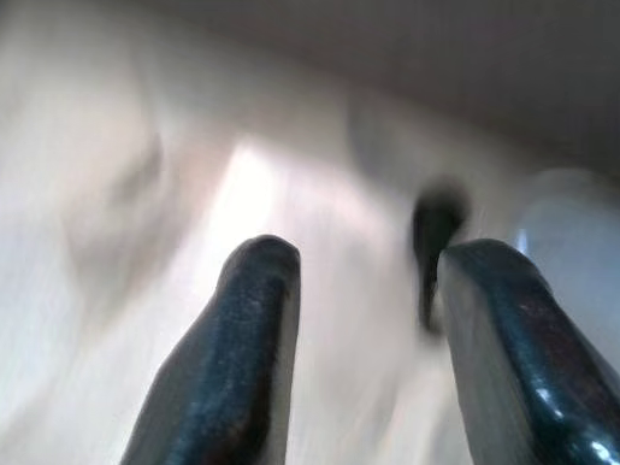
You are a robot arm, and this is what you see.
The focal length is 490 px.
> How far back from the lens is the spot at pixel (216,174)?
approximately 24.5 inches
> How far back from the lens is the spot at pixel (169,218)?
approximately 24.5 inches
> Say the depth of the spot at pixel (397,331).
approximately 23.1 inches
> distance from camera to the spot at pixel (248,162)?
approximately 24.4 inches
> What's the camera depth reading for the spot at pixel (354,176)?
approximately 23.8 inches
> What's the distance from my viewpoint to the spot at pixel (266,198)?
approximately 24.1 inches
